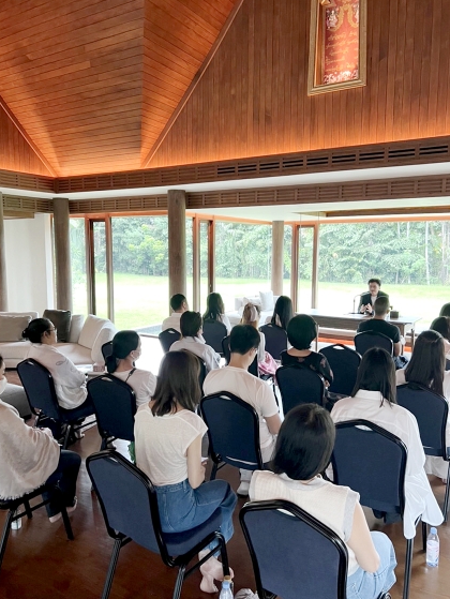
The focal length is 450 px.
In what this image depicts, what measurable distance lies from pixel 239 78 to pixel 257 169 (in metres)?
1.33

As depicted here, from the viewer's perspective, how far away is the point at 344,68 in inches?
214

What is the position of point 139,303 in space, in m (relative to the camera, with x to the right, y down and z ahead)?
(-1.88, 0.10, 9.91)

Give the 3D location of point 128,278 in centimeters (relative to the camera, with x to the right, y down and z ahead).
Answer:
(-212, -47, 985)

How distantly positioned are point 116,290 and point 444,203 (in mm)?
6773

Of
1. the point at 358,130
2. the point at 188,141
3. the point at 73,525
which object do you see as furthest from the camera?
the point at 188,141

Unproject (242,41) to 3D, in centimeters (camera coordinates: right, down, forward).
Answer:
(24, -349, 612)

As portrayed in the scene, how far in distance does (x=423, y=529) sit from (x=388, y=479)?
0.72m

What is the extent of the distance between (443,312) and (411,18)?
328 centimetres

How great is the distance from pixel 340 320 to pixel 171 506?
6.02 meters

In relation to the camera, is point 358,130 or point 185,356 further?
point 358,130

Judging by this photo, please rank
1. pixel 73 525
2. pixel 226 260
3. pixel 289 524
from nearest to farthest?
pixel 289 524, pixel 73 525, pixel 226 260

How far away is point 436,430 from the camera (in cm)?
257

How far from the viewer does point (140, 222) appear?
9.63 meters

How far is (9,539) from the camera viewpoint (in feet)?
8.66

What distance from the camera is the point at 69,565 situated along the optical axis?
2393 millimetres

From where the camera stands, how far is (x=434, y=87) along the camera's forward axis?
16.0 ft

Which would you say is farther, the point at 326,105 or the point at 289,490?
the point at 326,105

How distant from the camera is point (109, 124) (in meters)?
6.69

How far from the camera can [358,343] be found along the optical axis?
4.61 metres

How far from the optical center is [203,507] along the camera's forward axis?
2026mm

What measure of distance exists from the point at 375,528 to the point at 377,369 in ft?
3.89

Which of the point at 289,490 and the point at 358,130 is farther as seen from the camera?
the point at 358,130
